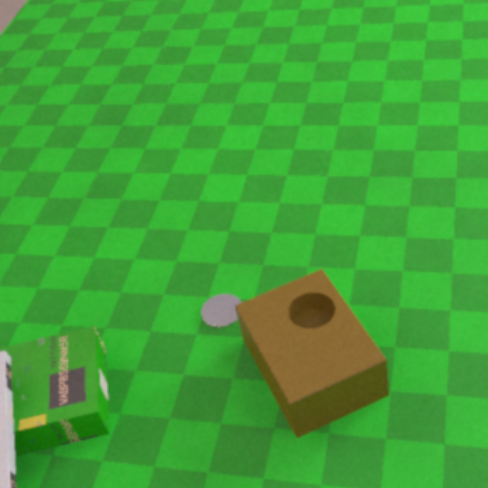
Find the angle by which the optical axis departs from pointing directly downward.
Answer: 46 degrees
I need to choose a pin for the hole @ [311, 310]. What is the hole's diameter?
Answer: 2.3 centimeters
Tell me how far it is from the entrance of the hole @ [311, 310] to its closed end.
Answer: 1.2 centimeters
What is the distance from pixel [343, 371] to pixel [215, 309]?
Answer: 9.7 centimeters
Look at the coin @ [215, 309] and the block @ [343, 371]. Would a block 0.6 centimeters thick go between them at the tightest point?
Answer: yes
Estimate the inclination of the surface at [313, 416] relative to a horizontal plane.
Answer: 90 degrees
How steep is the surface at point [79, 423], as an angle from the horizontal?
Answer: 89 degrees
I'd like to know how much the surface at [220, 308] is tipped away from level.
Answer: 0 degrees
